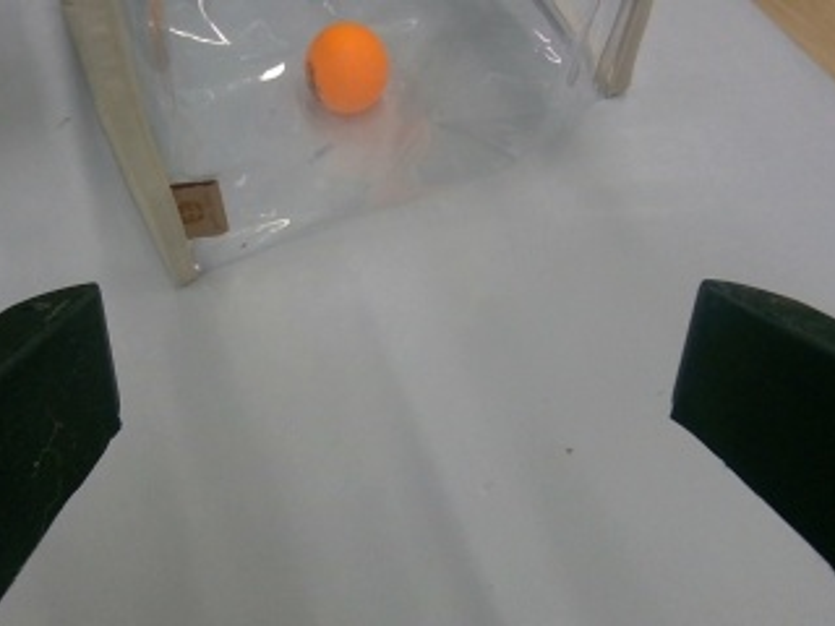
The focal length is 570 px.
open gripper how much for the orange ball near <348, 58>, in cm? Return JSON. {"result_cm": 4.0}
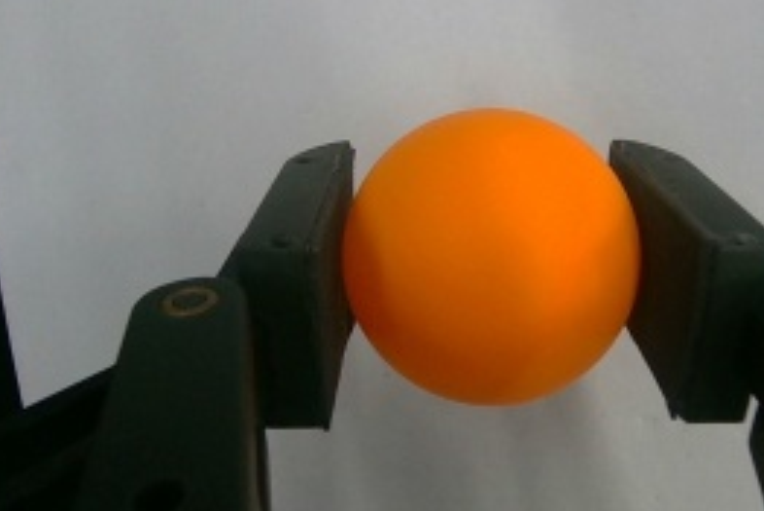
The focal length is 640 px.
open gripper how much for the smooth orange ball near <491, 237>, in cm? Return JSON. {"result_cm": 4.2}
